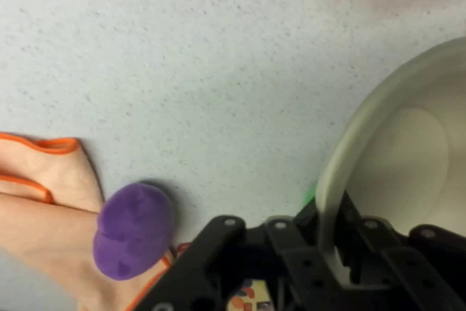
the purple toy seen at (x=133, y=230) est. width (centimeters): 6.8
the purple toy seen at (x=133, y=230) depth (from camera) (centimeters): 29.7
